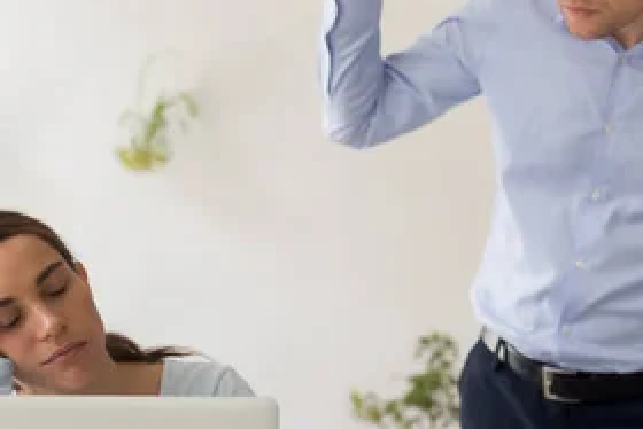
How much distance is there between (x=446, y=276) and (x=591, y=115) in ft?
10.4

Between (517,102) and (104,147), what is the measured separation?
323 cm

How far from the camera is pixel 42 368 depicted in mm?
3617

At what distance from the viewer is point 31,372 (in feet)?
11.9

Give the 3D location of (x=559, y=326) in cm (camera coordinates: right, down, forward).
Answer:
(27, 13, 406)

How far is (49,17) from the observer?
291 inches

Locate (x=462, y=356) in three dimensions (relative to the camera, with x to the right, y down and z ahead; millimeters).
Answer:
(286, 288, 7129)

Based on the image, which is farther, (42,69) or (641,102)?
(42,69)

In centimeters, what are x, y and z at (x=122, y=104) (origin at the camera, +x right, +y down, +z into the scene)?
(-42, -23, 734)

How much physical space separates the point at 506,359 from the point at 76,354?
0.68 m

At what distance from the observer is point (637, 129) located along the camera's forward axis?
4.07 metres

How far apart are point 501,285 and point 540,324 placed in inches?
5.4

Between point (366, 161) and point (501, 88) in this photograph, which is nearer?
point (501, 88)

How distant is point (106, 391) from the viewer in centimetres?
373

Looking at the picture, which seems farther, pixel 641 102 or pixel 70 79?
pixel 70 79

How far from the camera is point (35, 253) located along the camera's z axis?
3749 mm

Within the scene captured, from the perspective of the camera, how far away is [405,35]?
286 inches

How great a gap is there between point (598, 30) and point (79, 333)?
2.37 feet

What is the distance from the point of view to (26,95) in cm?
737

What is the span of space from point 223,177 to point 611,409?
340 centimetres

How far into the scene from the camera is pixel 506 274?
13.8ft
